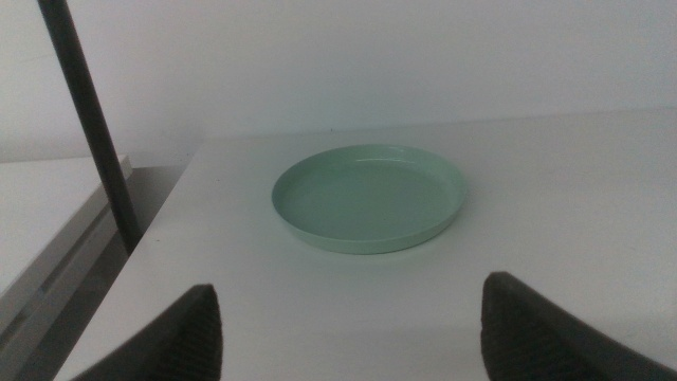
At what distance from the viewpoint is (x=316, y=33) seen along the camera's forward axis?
1.921ft

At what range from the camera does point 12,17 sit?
1.890 ft

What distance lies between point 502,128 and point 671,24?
0.740 feet

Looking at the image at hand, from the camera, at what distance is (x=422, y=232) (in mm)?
398

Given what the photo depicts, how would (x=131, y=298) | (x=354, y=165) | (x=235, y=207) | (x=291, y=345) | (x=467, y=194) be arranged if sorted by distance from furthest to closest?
(x=354, y=165), (x=235, y=207), (x=467, y=194), (x=131, y=298), (x=291, y=345)

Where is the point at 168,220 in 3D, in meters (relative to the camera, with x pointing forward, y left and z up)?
(0.484, 0.170, -0.030)

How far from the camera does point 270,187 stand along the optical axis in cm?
52.6

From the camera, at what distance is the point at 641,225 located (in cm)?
41.0

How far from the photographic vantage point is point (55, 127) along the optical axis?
652 mm

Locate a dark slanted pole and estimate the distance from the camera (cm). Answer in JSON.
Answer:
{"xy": [90, 123], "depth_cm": 39.9}

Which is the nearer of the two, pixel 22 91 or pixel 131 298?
pixel 131 298

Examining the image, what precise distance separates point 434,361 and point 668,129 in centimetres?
46.8

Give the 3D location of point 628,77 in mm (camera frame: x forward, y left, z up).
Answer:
(607, -367, 143)

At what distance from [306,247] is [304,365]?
13.0 cm

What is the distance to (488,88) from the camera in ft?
2.029

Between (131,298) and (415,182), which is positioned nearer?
(131,298)

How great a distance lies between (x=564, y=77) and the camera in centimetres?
60.9

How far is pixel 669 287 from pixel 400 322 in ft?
0.638
